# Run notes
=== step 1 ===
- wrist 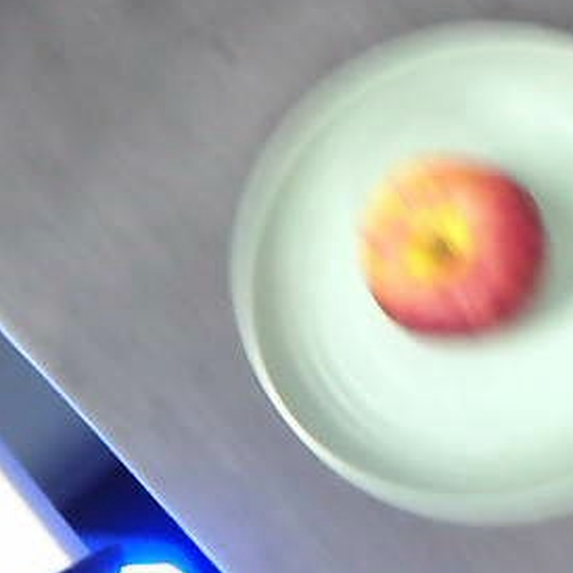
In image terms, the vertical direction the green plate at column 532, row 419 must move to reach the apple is up.
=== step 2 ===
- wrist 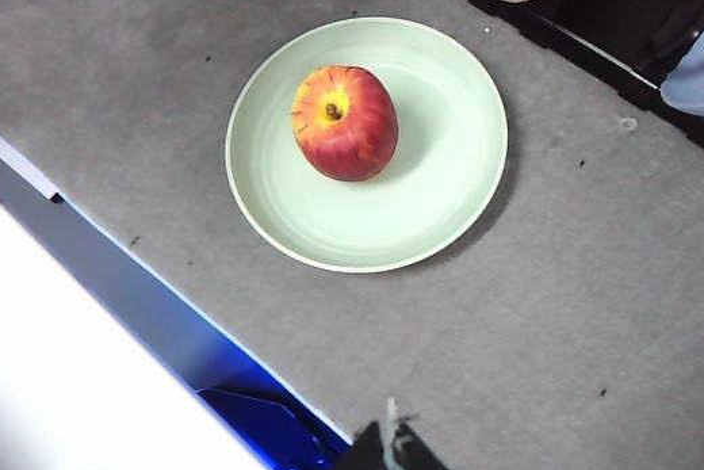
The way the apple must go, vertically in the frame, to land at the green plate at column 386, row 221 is down.
